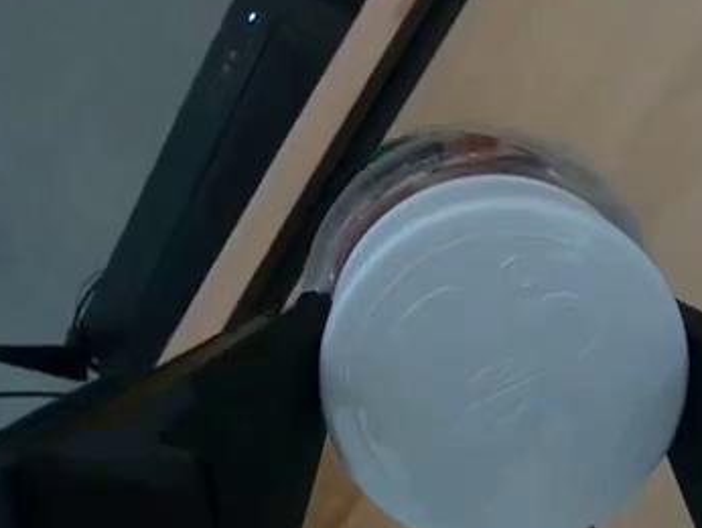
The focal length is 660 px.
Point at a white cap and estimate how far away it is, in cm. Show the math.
Location: (502, 356)
Endpoints: (321, 360), (686, 360)
Size in the image = 686 - 321 = 365 px
Real size ~ 4.9 cm
Distance = focal length * real size / size in the image = 660 * 4.9 / 365 = 8.9 cm
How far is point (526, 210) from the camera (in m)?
0.09
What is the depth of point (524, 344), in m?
0.09
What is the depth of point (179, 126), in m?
0.62
